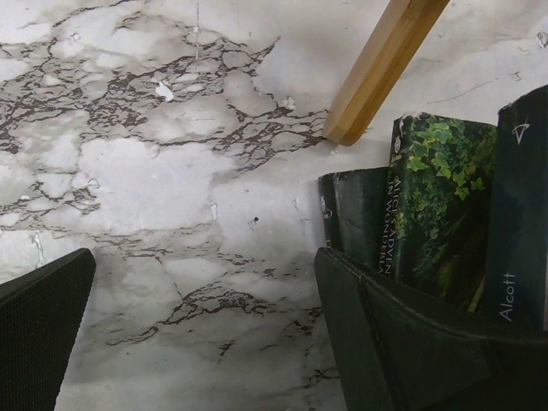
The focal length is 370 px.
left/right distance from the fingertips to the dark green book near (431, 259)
8.1 centimeters right
